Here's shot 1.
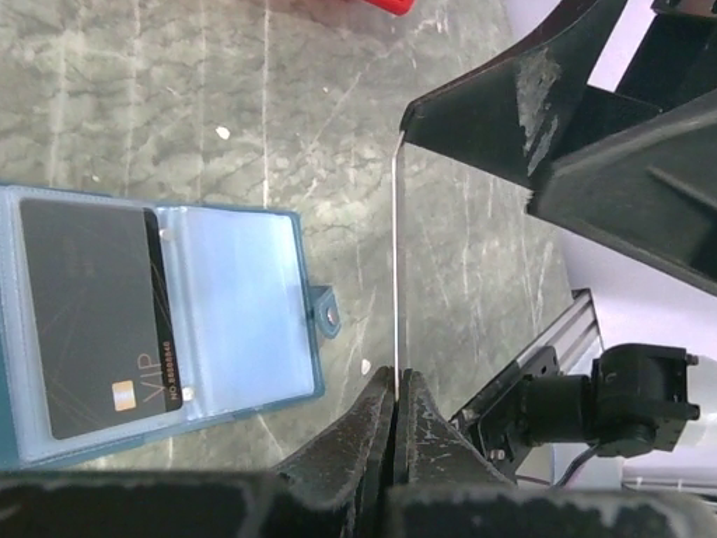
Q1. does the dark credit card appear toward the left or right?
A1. left

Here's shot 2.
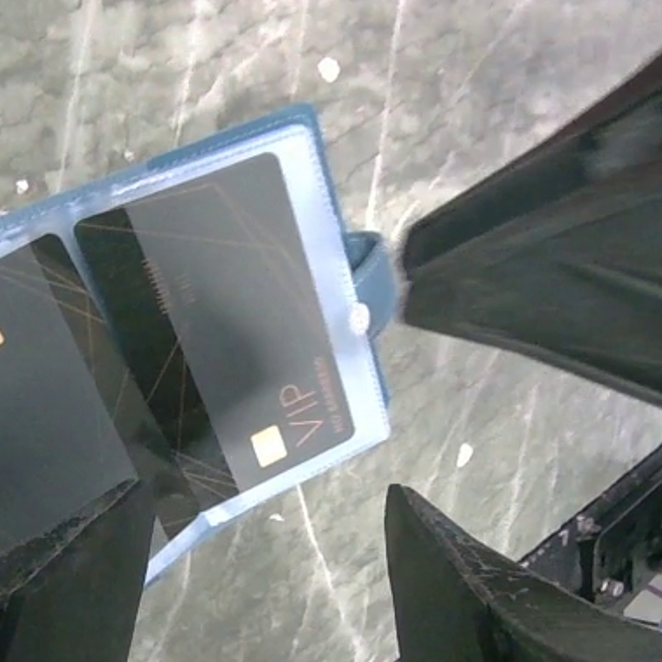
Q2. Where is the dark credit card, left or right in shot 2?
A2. left

